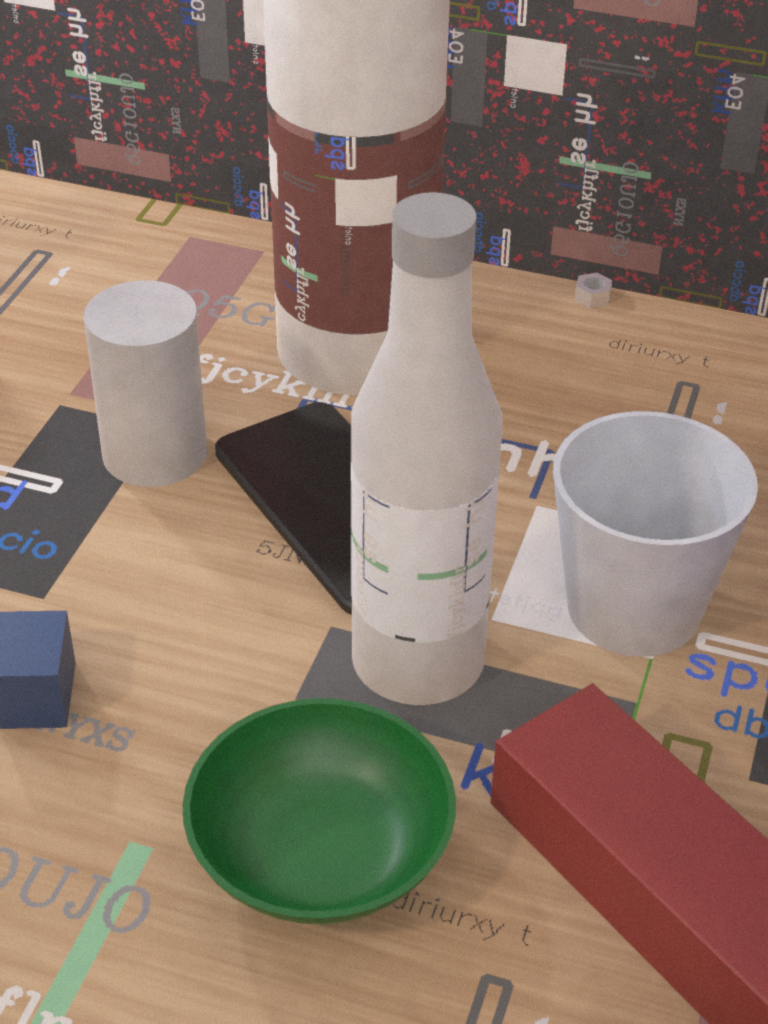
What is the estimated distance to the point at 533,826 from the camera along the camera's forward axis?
66.7 cm

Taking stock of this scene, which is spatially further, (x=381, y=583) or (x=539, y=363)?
(x=539, y=363)

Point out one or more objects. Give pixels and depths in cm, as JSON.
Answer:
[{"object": "bowl", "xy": [319, 810], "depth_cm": 68.3}, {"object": "bottle", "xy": [425, 470], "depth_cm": 63.9}]

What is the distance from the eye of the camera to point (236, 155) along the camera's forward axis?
1.201 metres

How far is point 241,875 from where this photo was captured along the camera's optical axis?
653mm

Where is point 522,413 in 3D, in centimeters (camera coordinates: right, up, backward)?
(7.3, 5.2, -88.2)

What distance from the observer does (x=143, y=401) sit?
79.9 centimetres

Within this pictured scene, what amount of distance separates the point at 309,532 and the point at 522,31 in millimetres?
433

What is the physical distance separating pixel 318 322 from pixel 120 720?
0.820ft

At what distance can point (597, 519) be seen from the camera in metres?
0.775

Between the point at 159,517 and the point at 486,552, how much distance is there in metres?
0.201

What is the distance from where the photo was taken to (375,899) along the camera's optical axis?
0.642 meters

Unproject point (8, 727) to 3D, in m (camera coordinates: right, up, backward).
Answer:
(-0.162, -0.093, -0.718)

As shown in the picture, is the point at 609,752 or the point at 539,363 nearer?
the point at 609,752

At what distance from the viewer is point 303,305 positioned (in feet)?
2.835

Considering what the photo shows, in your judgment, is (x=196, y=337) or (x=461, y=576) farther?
(x=196, y=337)

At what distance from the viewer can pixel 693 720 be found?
726 mm

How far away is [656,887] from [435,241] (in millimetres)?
248
